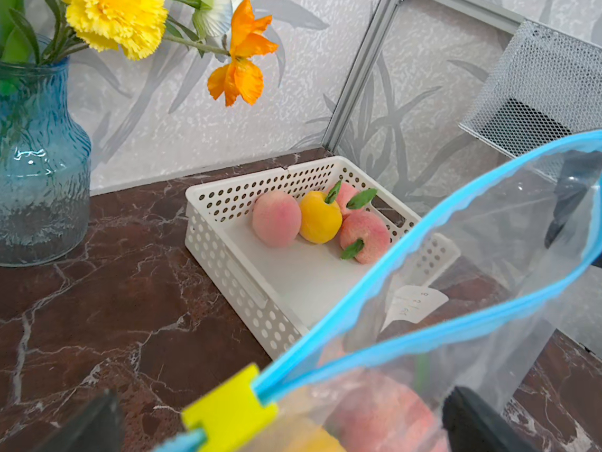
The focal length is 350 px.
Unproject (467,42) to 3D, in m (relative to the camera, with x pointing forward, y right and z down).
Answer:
(0.702, 0.327, -0.341)

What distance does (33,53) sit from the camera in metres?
0.286

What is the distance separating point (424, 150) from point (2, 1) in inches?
29.49

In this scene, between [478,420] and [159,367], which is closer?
[478,420]

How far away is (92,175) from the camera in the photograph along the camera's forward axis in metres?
0.492

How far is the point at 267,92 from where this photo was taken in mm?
670

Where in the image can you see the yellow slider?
[228, 414]

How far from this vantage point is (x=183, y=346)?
366mm

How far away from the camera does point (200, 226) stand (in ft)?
1.381

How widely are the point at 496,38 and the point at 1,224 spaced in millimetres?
810

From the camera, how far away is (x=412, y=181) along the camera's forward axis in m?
0.845

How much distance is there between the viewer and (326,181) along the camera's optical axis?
2.171 ft

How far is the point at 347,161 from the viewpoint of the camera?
2.135 feet

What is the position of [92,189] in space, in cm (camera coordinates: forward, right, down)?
(50.1, -30.4, -5.0)

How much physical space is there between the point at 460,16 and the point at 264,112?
427 mm

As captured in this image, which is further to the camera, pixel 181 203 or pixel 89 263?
pixel 181 203

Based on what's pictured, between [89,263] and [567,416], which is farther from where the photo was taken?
[567,416]

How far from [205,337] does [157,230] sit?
163mm
